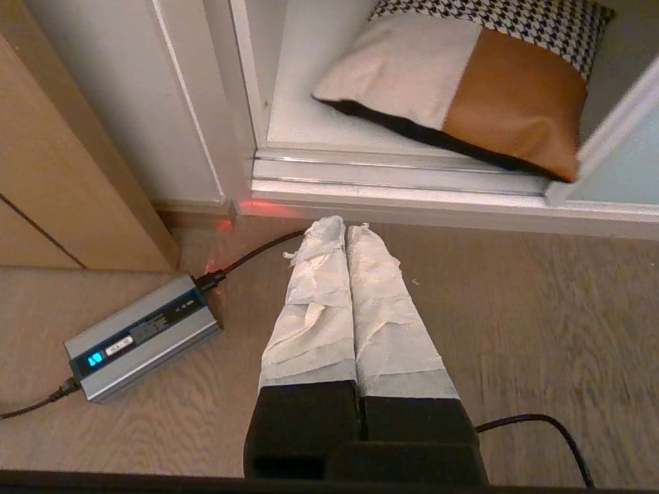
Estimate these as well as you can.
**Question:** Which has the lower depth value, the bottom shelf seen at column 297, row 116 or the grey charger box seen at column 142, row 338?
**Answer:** The grey charger box is closest.

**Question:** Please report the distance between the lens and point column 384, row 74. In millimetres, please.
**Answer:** Maybe 693 millimetres.

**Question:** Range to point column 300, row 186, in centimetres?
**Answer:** About 75.1 centimetres from the camera.

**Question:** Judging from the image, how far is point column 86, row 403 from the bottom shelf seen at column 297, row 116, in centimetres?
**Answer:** Around 58.9 centimetres, point to point.

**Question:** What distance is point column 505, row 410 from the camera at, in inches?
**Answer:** Looks like 26.6 inches.

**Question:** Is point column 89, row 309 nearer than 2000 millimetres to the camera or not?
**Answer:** yes

